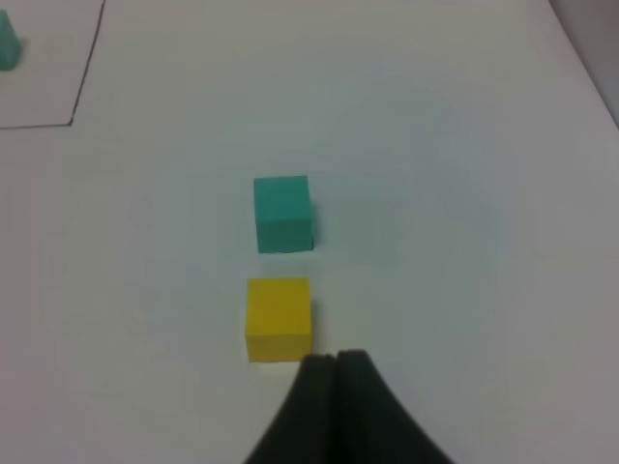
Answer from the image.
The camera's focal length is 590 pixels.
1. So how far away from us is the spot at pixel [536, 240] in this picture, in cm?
45.6 centimetres
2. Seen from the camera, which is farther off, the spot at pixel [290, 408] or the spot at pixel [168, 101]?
The spot at pixel [168, 101]
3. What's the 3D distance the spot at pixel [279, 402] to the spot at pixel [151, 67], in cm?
36.3 centimetres
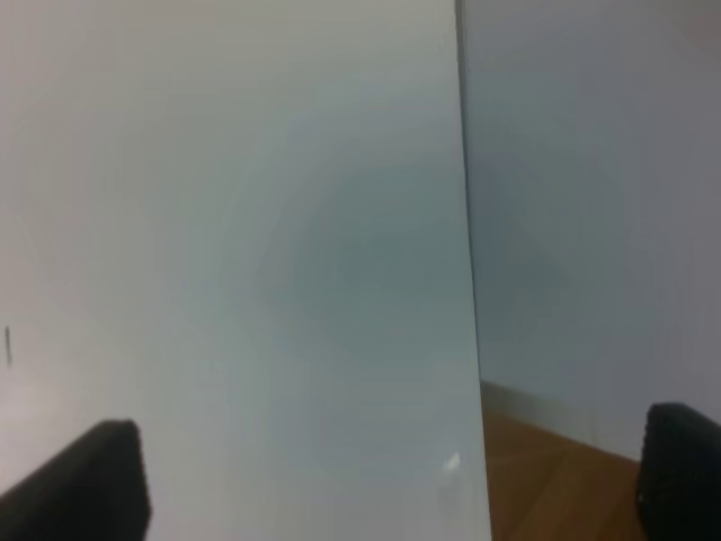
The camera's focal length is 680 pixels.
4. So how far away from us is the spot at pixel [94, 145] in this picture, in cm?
39.3 centimetres
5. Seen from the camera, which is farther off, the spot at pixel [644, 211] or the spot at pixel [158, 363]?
The spot at pixel [158, 363]
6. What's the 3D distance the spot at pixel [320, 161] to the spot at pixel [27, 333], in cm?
19.4 centimetres
